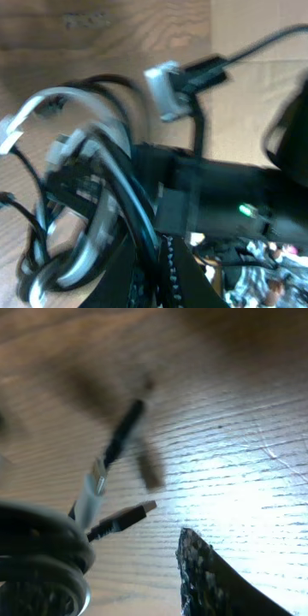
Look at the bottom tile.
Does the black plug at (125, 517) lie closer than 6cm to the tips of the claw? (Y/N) N
